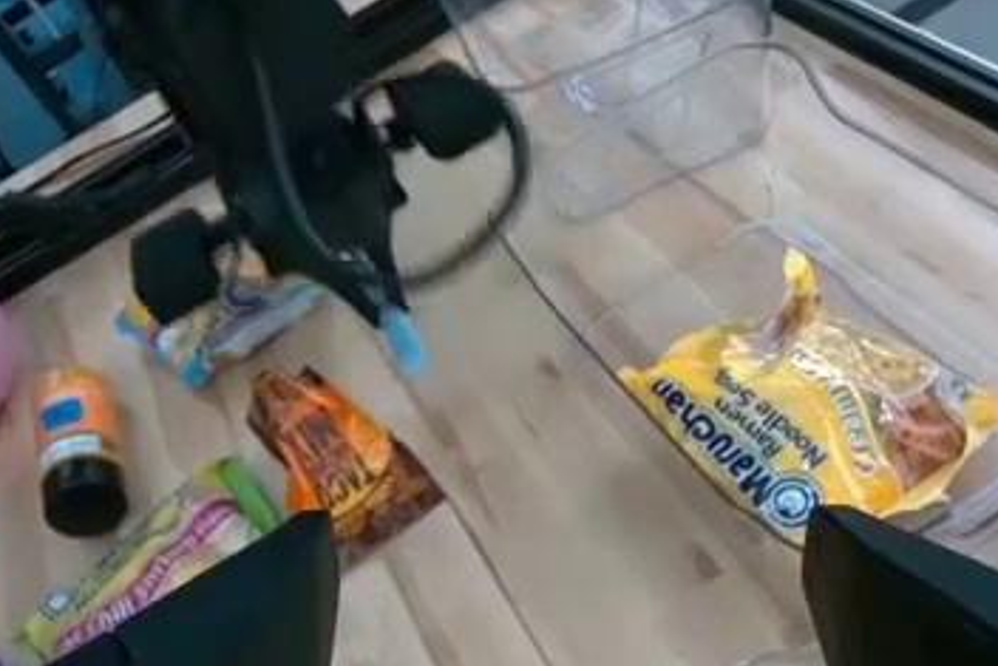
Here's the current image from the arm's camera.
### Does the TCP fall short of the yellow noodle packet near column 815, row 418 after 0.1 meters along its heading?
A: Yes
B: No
A: Yes

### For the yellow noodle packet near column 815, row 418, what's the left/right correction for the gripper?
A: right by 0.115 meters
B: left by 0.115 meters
A: right by 0.115 meters

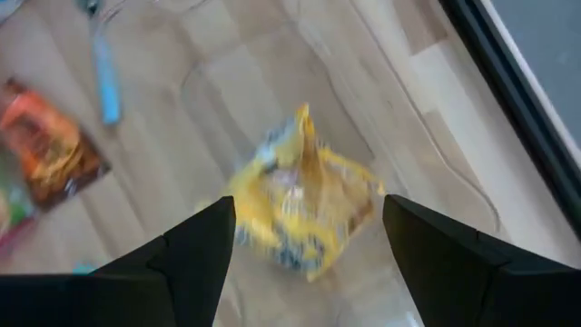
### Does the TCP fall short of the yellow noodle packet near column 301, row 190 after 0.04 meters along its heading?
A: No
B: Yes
B: Yes

